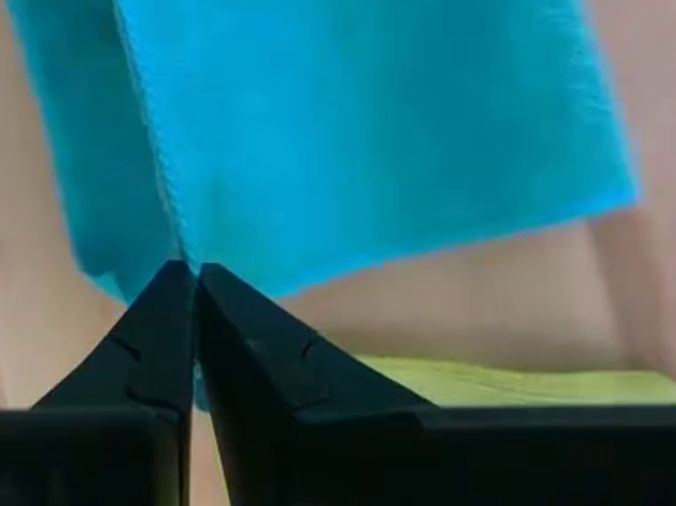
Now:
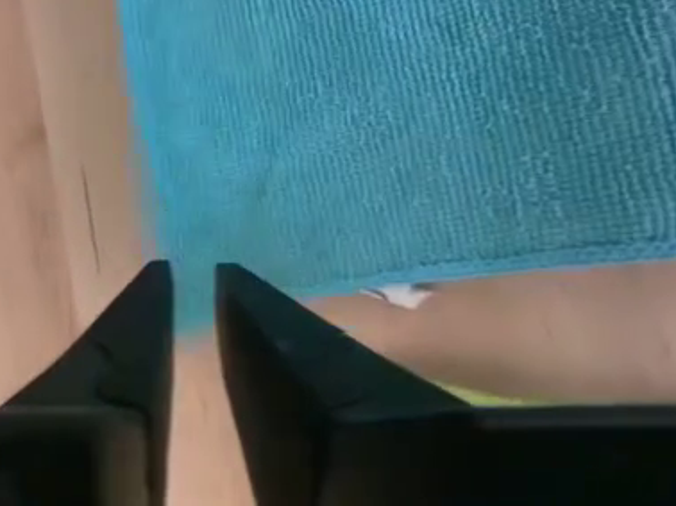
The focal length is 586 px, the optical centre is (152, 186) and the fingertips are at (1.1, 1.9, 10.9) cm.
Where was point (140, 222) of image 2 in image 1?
[48, 224]
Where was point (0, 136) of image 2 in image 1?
out of view
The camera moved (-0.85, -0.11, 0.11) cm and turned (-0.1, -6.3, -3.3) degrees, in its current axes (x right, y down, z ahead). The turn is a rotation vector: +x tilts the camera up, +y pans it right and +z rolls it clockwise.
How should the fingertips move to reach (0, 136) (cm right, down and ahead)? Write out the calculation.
Same point in image 1: out of view, so can't triangulate
Estimated depth ≈ 20.6 cm
Right of the camera = (x - centre x) * depth / focal length = (0 - 152) * 20.6 / 586 = -5.3 cm
Down from the camera = (y - centre y) * depth / focal length = (136 - 186) * 20.6 / 586 = -1.8 cm
From the fingertips = (right, down, depth) - fingertips = (-5.3, -1.8, 20.6) - (1.1, 1.9, 10.9) = (-6.4, -3.7, 9.7) cm
Is that point where the fingertips would close? no
